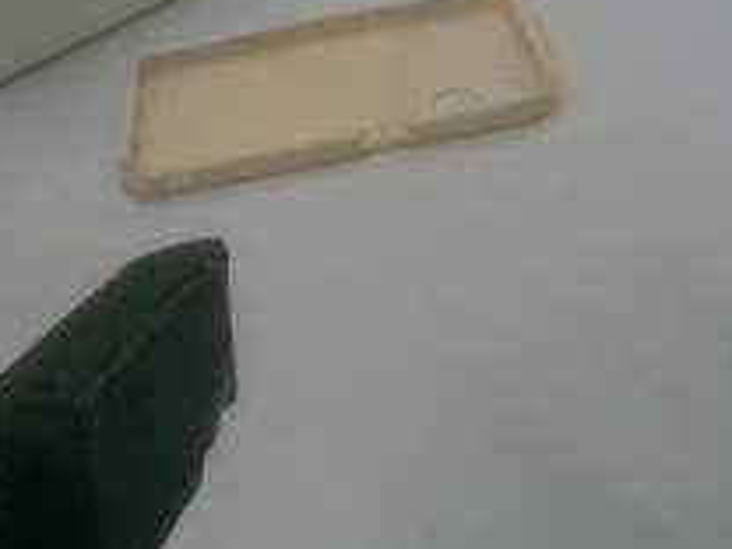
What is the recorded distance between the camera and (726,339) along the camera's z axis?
0.214 metres

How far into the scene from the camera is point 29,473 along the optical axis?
0.069 metres

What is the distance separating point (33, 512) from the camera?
7.0cm

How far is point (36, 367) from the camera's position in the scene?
0.072m

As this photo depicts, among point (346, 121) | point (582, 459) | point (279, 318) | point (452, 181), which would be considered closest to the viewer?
point (582, 459)

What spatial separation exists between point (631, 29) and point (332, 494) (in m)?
0.225

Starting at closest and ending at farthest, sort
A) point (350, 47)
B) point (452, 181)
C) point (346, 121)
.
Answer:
point (452, 181)
point (346, 121)
point (350, 47)

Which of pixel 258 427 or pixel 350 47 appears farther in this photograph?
pixel 350 47

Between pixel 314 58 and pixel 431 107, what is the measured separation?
6.2 cm

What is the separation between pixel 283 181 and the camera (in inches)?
11.15

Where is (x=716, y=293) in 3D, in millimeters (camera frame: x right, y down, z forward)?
(107, 6, 224)

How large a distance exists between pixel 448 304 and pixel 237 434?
0.238 feet

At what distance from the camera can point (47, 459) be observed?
0.068 metres

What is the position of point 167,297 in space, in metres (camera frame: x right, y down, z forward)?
(-0.021, 0.002, 0.084)

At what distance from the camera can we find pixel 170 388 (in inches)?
3.23

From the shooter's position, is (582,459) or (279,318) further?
(279,318)

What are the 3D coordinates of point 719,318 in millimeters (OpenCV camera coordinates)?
(105, 13, 218)

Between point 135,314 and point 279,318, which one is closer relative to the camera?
point 135,314

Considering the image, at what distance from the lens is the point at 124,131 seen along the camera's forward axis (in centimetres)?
30.4

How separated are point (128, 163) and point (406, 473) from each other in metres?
0.162

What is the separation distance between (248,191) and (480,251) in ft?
0.293

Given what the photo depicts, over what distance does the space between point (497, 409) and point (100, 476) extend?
0.157 metres

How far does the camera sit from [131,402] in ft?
0.245
